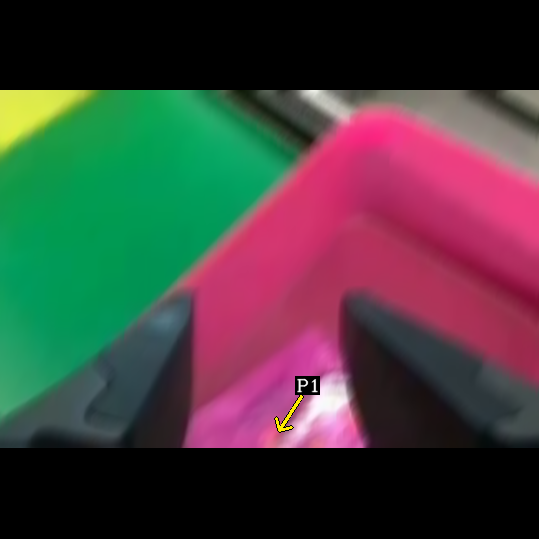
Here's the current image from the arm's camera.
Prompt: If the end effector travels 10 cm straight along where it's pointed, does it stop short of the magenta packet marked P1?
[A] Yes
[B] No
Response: B

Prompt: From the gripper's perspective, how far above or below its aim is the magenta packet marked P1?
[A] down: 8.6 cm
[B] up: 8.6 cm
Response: A

